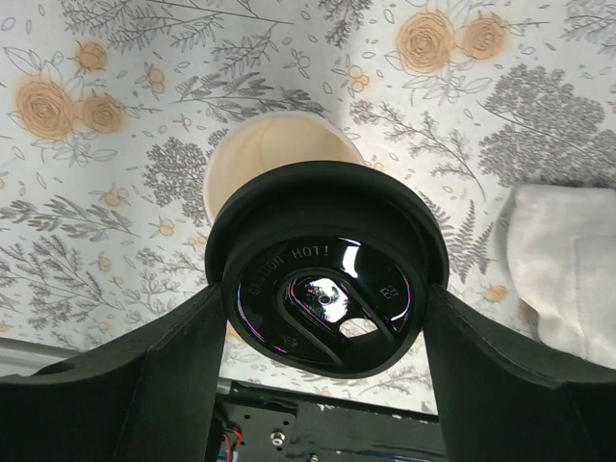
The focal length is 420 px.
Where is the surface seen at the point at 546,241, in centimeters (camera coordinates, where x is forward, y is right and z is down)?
(30.4, 18.2, 0.8)

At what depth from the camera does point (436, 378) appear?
128 mm

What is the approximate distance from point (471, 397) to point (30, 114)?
1.166 feet

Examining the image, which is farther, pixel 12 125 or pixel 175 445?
pixel 12 125

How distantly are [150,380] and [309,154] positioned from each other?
0.174 m

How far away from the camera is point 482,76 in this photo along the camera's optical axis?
290 millimetres

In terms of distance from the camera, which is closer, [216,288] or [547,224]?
[216,288]

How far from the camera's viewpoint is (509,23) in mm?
276

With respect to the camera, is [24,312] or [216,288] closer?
[216,288]

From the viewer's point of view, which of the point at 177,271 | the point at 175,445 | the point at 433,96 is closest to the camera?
the point at 175,445

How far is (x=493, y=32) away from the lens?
278 millimetres

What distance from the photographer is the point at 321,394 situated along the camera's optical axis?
1.379 feet

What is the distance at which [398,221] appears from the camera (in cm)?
12.9

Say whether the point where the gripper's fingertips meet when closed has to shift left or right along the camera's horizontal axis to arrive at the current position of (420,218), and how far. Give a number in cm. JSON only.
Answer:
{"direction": "right", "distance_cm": 2.8}

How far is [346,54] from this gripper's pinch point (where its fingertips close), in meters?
0.203

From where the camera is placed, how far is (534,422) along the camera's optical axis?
0.214 ft

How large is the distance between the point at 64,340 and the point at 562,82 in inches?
19.02

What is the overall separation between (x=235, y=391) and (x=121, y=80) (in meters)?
0.302

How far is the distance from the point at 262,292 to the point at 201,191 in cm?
21.8

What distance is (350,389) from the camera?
41.6 centimetres

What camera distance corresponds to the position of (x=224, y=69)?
0.981 feet

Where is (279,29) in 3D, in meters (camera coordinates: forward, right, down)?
(0.286, -0.019, -0.138)

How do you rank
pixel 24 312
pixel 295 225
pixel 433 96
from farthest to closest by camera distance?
pixel 24 312 → pixel 433 96 → pixel 295 225

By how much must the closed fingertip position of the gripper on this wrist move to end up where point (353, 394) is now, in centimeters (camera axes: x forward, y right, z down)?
(27.0, 3.9, 14.7)

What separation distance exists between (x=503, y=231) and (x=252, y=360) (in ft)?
0.858

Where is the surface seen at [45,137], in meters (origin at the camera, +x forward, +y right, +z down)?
(0.326, -0.199, -0.071)

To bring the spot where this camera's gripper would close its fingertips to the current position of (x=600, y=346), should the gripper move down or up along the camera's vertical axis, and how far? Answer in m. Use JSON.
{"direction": "down", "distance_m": 0.063}
